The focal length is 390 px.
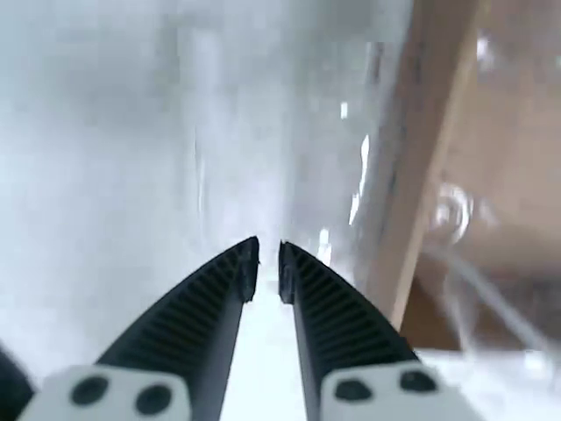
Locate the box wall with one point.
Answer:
[420, 158]

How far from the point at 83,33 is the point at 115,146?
0.046m

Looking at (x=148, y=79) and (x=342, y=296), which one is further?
(x=148, y=79)

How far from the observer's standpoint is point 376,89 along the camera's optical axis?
16.9 centimetres

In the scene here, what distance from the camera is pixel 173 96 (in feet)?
0.554

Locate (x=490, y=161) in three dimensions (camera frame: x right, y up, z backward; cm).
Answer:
(9.3, 2.3, -18.4)

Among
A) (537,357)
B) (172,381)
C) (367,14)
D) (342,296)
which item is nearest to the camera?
(172,381)

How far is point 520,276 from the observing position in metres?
0.206

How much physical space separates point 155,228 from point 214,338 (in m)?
0.109

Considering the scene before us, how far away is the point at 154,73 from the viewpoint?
16.5cm

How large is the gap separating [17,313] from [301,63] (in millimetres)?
193

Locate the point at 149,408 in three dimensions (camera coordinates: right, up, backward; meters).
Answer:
(-0.025, -0.036, -0.072)

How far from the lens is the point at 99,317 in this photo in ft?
0.690

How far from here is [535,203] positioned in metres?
0.192

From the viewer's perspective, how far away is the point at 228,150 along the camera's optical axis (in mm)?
177

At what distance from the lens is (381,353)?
0.291 ft

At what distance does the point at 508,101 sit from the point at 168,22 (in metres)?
0.148

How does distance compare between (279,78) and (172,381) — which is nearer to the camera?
(172,381)
